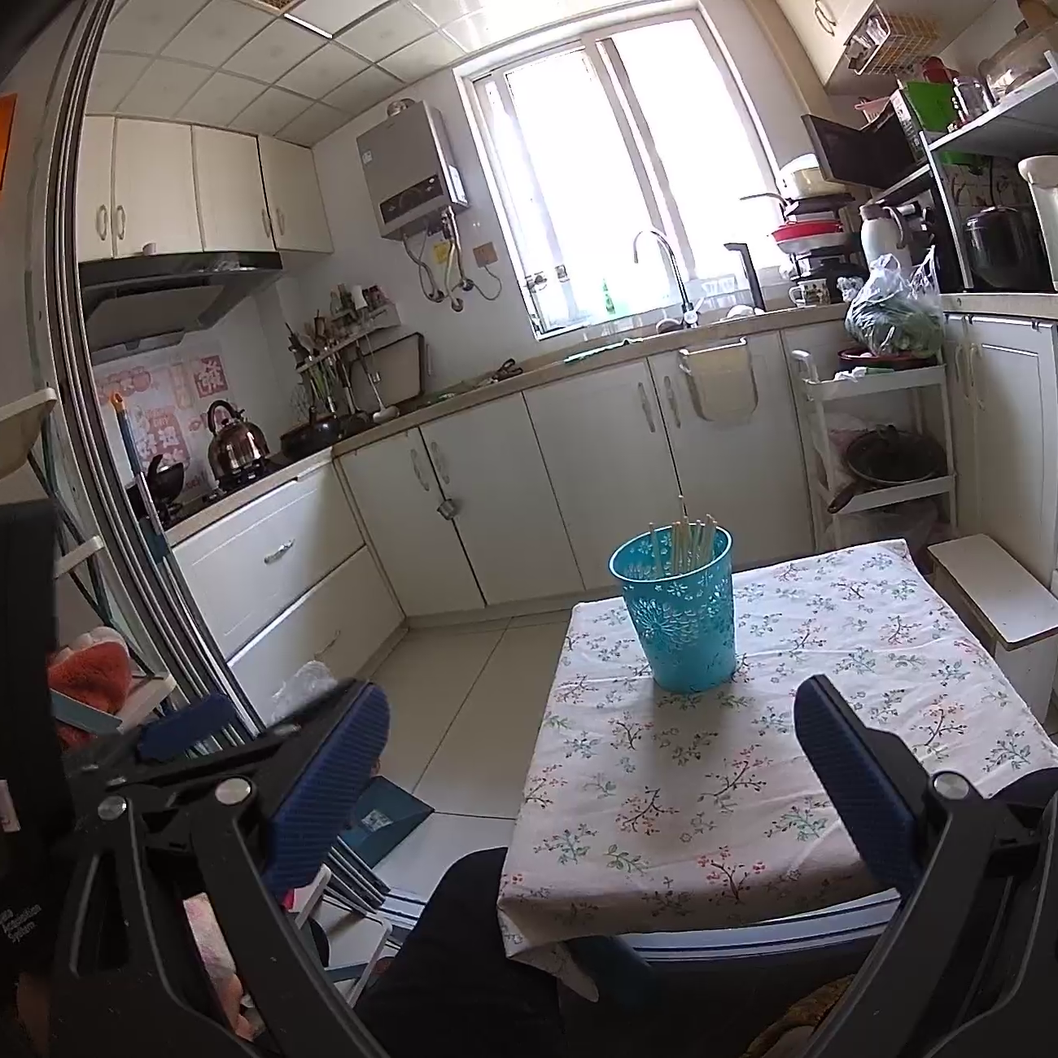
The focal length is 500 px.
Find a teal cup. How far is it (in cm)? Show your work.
Location: (679, 613)
Edges: (629, 615), (733, 609)
Apparent span = √((733 − 629)² + (615 − 609)²) = 104 px
Real span ≈ 11.1 cm
Distance = focal length × real span ÷ apparent span = 500 × 11.1 ÷ 104 = 53.4 cm
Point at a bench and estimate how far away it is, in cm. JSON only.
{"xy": [756, 772], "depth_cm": 41.4}
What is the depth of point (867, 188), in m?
1.149
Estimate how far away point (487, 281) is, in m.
1.761
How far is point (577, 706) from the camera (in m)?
0.581
